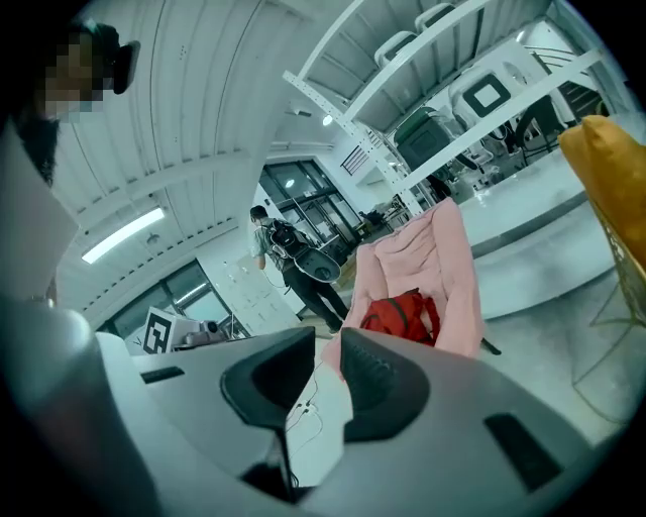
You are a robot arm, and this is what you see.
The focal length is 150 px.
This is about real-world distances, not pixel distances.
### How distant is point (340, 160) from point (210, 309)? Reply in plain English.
The estimated distance from point (340, 160) to point (210, 309) is 641.4 centimeters.

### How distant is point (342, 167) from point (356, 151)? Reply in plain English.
The estimated distance from point (342, 167) to point (356, 151) is 85.4 centimeters.

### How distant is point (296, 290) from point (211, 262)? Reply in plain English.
The estimated distance from point (296, 290) to point (211, 262) is 215.0 centimeters.

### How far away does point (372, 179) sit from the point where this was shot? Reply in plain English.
Looking through the camera, point (372, 179) is about 553.4 centimeters away.

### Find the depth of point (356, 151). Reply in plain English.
Measured from the camera, point (356, 151) is 503.8 centimeters away.

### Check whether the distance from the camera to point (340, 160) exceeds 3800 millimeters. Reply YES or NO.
YES.

